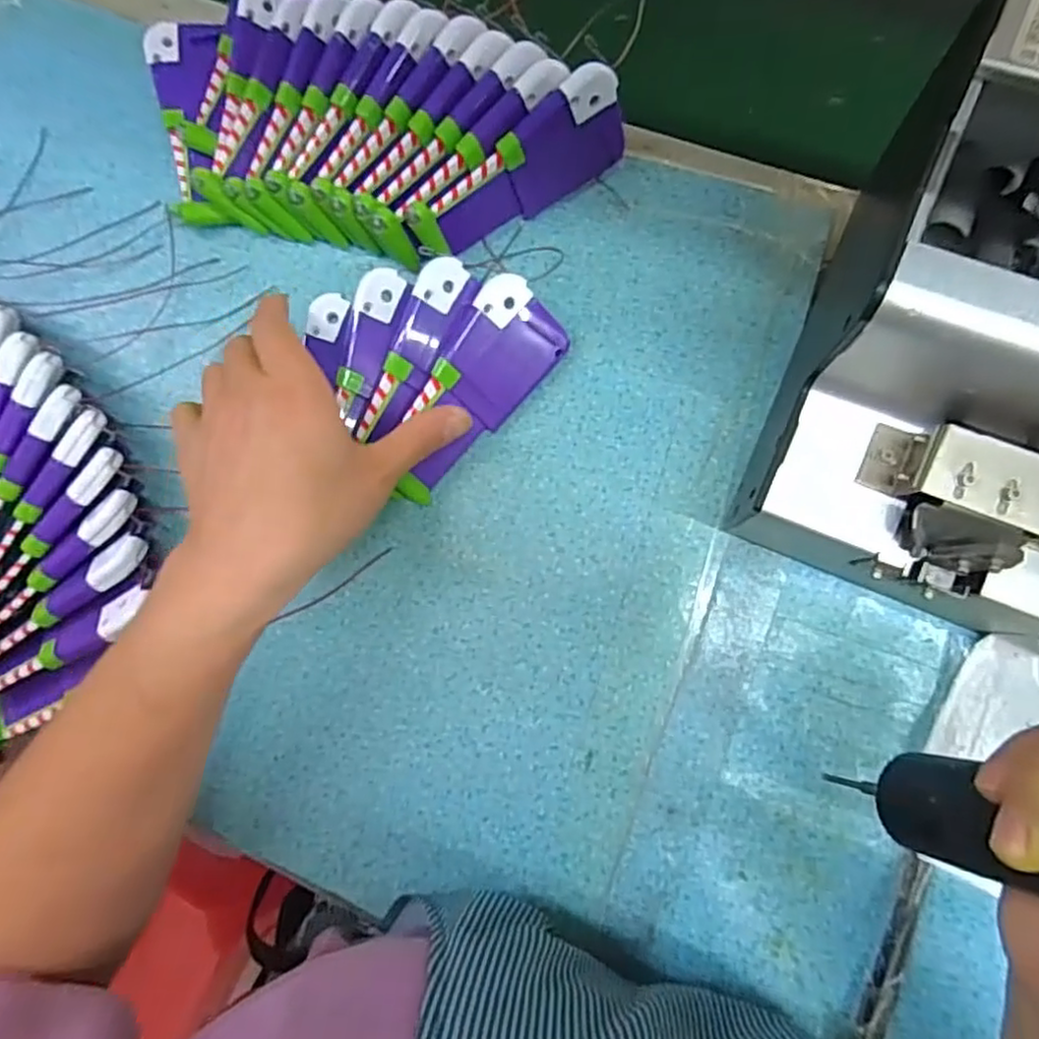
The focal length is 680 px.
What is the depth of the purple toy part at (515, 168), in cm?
34.8
